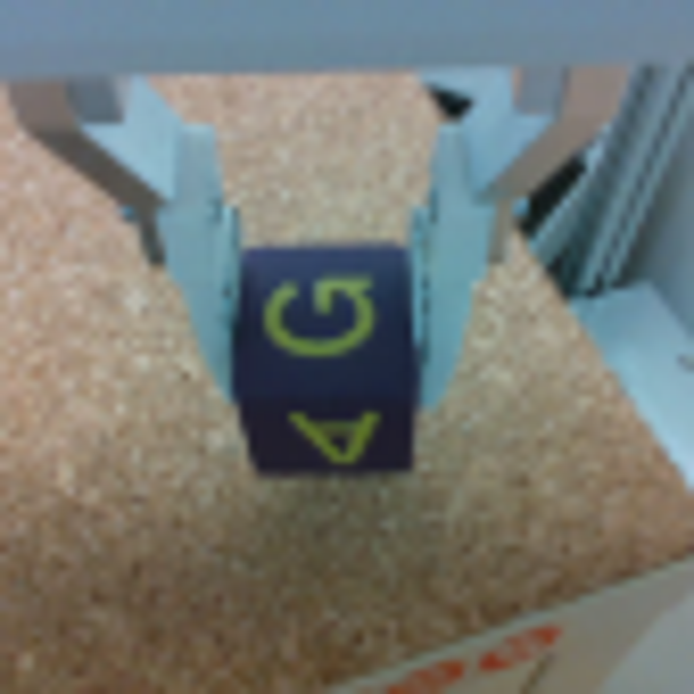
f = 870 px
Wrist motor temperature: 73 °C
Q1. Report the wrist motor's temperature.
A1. 73 °C

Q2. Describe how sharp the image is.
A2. Blurry and low-resolution

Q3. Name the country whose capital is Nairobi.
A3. Kenya

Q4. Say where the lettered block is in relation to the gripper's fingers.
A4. Between the two fingers

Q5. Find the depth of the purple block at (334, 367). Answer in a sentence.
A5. From where the picture was taken, the purple block at (334, 367) is about 0.176 metres away.

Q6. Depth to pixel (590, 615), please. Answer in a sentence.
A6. The picture puts pixel (590, 615) at a depth of 0.237 metres.

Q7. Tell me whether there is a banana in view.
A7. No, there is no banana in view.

